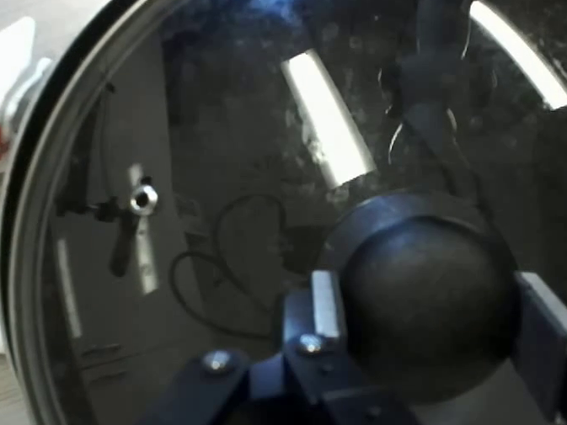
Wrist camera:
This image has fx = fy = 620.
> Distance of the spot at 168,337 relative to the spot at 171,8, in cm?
10.0 cm
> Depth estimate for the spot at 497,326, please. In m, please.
0.149 m
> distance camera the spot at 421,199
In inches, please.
6.4 in
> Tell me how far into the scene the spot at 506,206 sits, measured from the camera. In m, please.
0.189 m
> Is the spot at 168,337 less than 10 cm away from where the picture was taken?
nope
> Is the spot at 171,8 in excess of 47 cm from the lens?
nope
